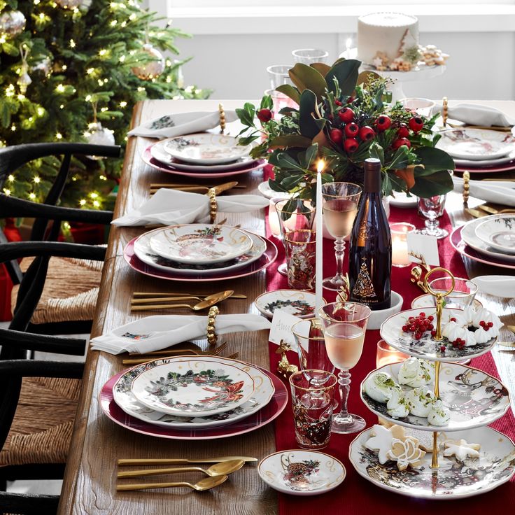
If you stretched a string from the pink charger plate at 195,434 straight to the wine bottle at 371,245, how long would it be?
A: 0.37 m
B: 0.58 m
B
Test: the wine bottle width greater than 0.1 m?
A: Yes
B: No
B
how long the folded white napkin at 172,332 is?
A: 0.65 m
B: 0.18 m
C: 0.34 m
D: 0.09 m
C
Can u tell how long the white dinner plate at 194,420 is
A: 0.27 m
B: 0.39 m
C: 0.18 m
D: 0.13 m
A
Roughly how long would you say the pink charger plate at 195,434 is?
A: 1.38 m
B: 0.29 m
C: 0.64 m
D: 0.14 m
B
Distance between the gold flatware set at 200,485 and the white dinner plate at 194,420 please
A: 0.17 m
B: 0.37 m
A
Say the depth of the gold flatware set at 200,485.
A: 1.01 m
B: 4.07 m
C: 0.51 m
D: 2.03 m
D
